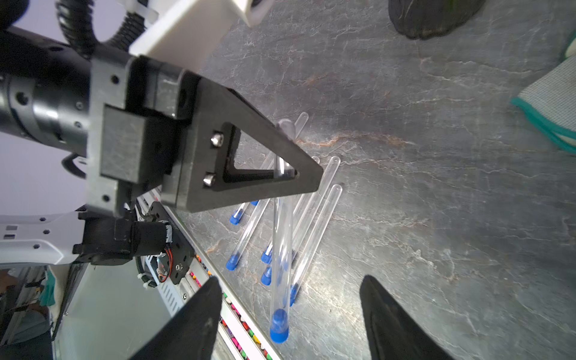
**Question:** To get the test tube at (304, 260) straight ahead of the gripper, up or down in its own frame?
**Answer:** In the tool frame, the vertical direction toward the test tube at (304, 260) is down.

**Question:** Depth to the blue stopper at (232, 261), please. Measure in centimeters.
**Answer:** The camera is 32.0 centimetres from the blue stopper at (232, 261).

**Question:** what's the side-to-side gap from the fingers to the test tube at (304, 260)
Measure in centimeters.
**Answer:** 1.9 centimetres to the right, approximately.

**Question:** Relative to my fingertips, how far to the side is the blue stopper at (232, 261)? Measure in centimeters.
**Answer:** My estimate is 9.2 centimetres to the left.

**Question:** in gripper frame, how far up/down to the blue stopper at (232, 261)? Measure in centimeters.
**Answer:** The up/down move of the end effector in its own frame that lines it up with the blue stopper at (232, 261) is 16.9 centimetres down.

